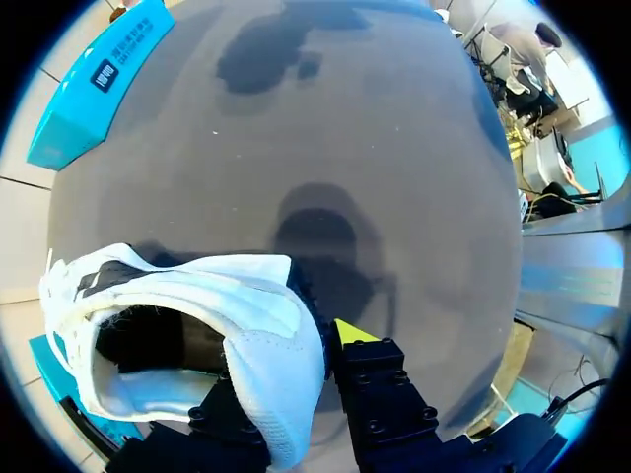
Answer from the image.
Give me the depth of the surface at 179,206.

7.0 inches.

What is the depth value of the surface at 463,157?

7.2 inches.

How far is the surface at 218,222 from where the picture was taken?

7.0 inches.

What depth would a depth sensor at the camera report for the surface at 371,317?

7.0 inches.

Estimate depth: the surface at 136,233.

6.9 inches.

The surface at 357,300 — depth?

7.0 inches.

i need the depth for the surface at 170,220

7.0 inches.

